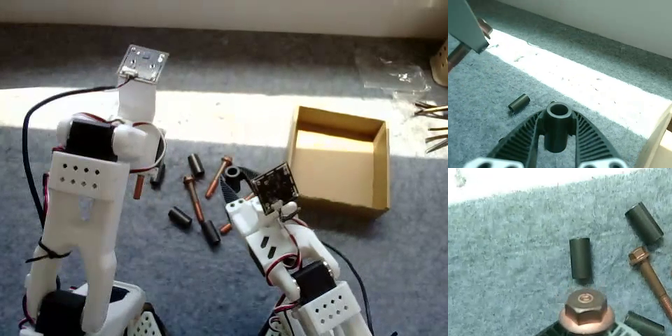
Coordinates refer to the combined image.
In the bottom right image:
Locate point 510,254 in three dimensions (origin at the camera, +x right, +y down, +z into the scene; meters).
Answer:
(-0.045, 0.003, 0.277)

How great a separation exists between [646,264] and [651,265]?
0.013 meters

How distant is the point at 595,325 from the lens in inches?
4.33

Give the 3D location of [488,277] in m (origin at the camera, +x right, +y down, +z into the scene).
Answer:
(-0.065, 0.024, 0.279)

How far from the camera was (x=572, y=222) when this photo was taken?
0.270 m

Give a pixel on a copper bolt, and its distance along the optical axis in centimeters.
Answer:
(586,312), 10.7 centimeters

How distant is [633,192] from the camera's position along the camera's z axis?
0.263 m

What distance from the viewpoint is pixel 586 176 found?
0.271 meters

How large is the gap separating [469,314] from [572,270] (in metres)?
0.105

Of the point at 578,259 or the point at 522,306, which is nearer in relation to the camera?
the point at 578,259

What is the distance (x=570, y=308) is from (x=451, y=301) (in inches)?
7.87

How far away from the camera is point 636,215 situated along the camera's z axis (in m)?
0.247

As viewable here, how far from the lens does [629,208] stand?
0.862 feet

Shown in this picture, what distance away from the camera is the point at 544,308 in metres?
0.269

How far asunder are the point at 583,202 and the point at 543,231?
1.75 inches

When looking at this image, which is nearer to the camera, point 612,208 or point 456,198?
point 612,208

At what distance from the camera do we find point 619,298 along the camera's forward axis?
0.851 feet
